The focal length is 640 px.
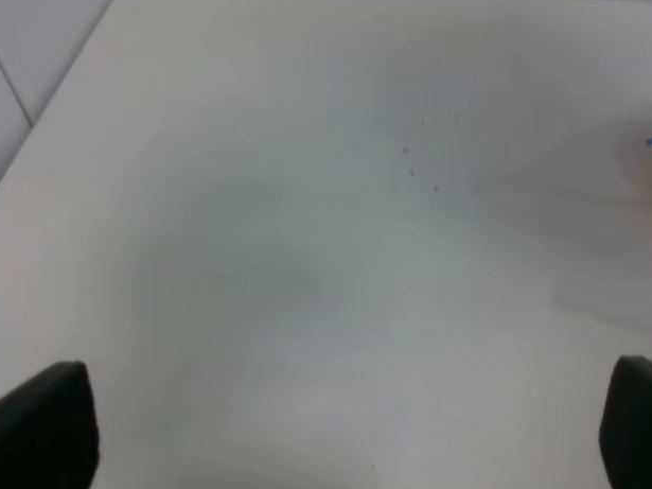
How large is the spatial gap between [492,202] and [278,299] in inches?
7.36

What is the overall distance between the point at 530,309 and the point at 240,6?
0.45m

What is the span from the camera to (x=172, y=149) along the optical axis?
548 mm

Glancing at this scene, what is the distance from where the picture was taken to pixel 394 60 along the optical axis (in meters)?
0.63

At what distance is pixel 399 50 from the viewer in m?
0.64

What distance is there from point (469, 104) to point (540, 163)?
0.09 m

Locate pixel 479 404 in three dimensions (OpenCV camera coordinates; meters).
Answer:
(0.098, 0.102, 0.411)

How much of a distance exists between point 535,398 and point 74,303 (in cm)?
31.9

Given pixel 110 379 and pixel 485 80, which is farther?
pixel 485 80

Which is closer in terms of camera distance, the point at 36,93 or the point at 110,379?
the point at 110,379

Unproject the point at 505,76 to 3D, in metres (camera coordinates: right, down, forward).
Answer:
(0.168, -0.157, 0.605)

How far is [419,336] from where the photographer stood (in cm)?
44.0

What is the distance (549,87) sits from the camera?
0.59 metres

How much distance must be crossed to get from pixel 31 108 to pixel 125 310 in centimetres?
25.4

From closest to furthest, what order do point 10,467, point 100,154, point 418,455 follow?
point 10,467
point 418,455
point 100,154

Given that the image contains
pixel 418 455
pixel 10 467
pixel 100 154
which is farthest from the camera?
pixel 100 154

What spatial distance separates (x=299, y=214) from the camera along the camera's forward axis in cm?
50.2

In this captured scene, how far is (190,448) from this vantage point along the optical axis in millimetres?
395

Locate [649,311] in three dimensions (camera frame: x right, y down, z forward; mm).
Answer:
(227, 47, 453)

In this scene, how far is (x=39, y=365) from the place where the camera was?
428 millimetres

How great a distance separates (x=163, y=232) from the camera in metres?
0.49

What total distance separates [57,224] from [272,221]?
165 millimetres

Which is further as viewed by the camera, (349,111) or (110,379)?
(349,111)
